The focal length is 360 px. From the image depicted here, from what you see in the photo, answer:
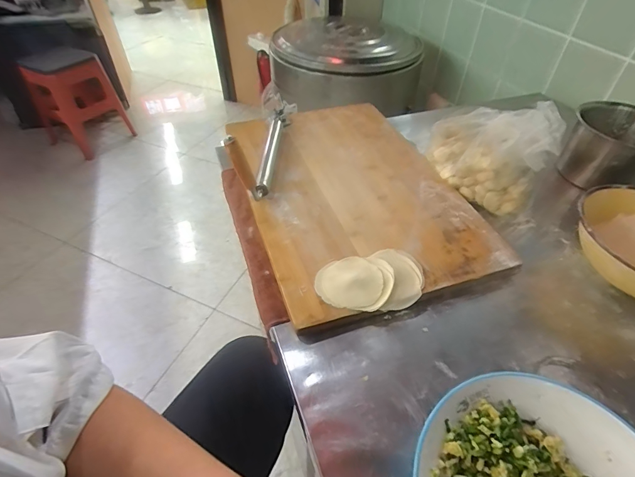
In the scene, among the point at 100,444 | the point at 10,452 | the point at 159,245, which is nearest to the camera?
the point at 10,452

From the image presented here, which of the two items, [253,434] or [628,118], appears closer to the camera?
[253,434]

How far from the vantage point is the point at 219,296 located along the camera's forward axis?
1.50 meters

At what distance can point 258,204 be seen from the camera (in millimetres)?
546

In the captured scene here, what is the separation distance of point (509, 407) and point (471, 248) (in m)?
0.23

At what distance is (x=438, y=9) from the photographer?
1.29m

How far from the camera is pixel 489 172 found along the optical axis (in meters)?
0.58

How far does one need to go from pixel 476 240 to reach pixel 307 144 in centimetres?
34.3

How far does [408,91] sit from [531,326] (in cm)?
93.8

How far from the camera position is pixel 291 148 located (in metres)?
0.67

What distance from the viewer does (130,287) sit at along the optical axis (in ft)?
5.15

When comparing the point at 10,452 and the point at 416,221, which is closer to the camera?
the point at 10,452

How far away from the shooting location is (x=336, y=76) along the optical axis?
42.66 inches

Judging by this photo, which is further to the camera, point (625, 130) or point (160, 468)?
point (625, 130)

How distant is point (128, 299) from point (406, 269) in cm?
140.8

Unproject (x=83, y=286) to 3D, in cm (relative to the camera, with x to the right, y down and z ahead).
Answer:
(-106.0, 21.7, 163.9)

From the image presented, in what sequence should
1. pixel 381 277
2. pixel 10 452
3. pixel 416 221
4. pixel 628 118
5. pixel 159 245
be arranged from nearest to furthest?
pixel 10 452
pixel 381 277
pixel 416 221
pixel 628 118
pixel 159 245

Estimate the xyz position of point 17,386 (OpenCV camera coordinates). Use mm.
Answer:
(-206, 102, 248)

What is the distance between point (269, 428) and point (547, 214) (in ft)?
2.20

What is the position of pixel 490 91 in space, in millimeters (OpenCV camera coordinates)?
(565, -481, 1186)

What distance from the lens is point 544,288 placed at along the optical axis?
1.580 ft

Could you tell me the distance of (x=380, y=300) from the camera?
1.398 feet

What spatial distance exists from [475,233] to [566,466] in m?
0.30
